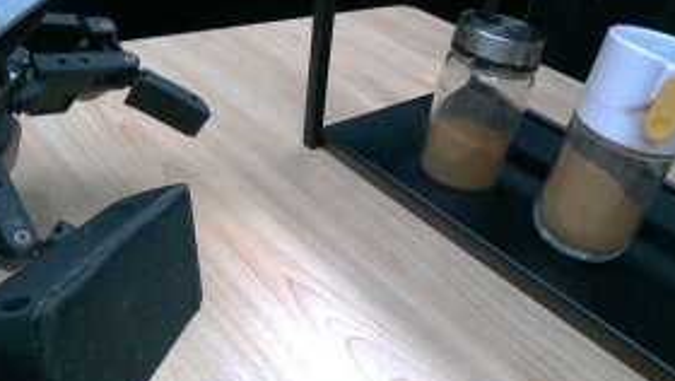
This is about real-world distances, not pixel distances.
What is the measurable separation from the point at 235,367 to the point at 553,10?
1.576 meters

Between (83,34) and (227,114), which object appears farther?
(227,114)

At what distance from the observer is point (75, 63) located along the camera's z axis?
0.247 meters

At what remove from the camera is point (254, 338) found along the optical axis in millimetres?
232

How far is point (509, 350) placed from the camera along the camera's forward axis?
237 millimetres

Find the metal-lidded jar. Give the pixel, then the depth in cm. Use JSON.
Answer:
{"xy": [480, 102], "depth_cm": 28.5}

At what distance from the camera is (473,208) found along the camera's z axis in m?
0.307

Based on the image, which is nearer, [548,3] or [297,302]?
[297,302]

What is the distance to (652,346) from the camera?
0.232 metres

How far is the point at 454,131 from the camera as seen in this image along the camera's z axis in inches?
11.84

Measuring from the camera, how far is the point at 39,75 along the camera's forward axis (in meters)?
0.236

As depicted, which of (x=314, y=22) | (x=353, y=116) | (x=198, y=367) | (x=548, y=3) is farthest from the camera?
(x=548, y=3)

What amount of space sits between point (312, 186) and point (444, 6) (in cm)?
138.4

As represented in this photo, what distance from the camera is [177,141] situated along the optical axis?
0.352 metres

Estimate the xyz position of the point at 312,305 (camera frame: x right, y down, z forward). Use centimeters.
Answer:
(-1.1, 5.3, 24.9)

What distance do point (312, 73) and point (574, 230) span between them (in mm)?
182

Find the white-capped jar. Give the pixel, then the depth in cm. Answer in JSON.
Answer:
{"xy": [625, 141], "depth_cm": 22.7}

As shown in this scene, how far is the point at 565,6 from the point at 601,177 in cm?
150.5

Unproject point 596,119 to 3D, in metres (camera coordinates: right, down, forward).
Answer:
(0.123, -0.034, 0.235)
